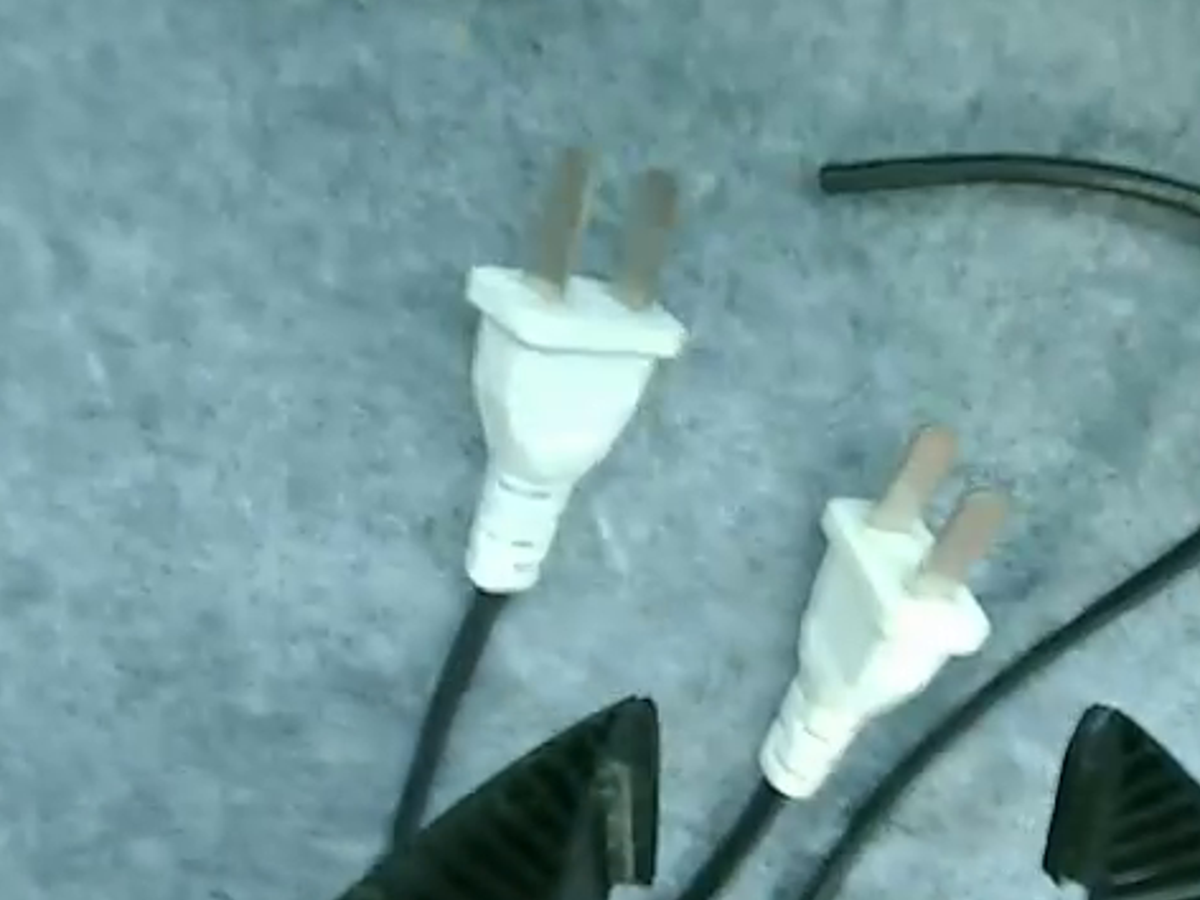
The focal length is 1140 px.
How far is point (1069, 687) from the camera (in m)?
0.158
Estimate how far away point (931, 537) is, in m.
0.148
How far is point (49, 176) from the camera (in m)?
0.137
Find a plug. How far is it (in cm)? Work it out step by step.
Position in the image: (891, 611)
Opposite edges: (812, 598), (981, 643)
Size in pixels = √((981 − 812)² + (643 − 598)²) = 175 px
Physical size ≈ 2.3 cm
Distance from the camera = focal length × physical size ÷ size in pixels = 1140 × 2.3 ÷ 175 = 15.0 cm
